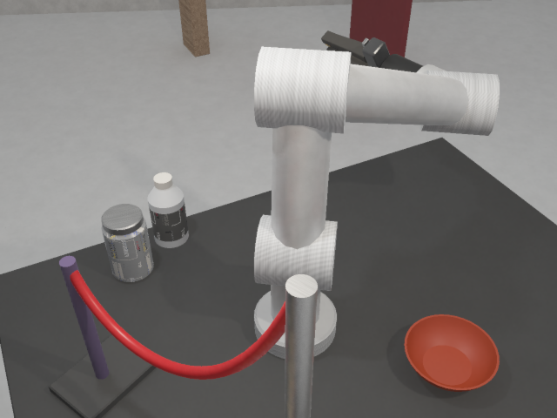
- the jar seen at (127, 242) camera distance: 93.5 centimetres
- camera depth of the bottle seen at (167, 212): 100.8 centimetres
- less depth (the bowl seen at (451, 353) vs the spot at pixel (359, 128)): The bowl seen at (451, 353)
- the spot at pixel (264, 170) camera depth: 245.9 centimetres
